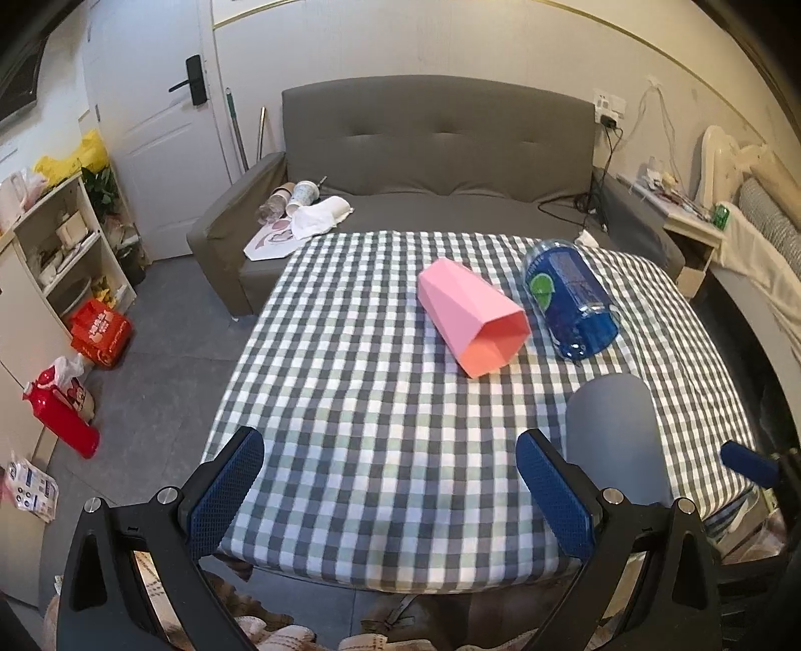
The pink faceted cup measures 5.9 centimetres across.
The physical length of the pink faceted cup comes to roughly 10.9 centimetres.
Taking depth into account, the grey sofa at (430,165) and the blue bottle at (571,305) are 93.0 centimetres apart.
